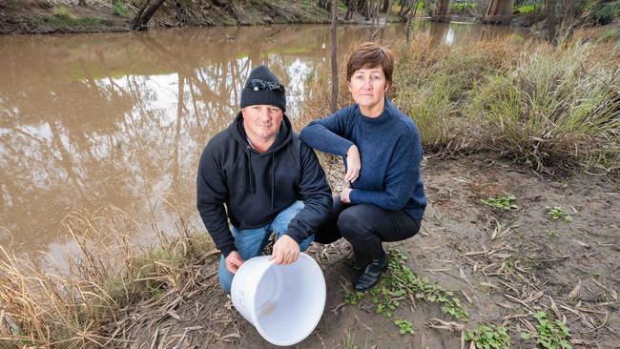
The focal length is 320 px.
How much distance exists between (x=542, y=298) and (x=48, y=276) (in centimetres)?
274

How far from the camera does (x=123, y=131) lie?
14.7 feet

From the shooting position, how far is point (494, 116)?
3094 mm

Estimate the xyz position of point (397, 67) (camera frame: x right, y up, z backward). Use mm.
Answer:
(1384, 1702, -5152)

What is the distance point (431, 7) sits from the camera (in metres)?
30.4

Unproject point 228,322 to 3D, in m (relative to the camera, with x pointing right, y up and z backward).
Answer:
(-0.43, -0.78, -1.72)

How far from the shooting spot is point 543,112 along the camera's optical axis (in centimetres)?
293

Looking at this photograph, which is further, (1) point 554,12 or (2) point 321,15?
(2) point 321,15

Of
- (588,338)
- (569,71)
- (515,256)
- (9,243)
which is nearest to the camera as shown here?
(588,338)

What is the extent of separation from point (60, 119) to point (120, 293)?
392 centimetres

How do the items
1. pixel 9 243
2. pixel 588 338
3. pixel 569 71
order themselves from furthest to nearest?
1. pixel 569 71
2. pixel 9 243
3. pixel 588 338

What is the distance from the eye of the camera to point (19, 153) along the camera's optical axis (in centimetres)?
377

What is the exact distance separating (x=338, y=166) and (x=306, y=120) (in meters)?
1.03

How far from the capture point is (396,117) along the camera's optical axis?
1598 mm

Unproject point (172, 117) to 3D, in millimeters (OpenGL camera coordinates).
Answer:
(-2098, 864, -4945)

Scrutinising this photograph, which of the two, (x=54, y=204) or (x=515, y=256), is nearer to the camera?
(x=515, y=256)

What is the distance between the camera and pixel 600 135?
113 inches

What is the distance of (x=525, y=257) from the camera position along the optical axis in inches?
79.0

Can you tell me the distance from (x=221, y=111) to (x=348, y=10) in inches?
783

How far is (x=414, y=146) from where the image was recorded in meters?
1.59

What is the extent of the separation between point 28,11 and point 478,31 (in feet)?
64.4

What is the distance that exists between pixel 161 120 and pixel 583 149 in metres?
5.02

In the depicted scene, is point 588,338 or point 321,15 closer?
point 588,338
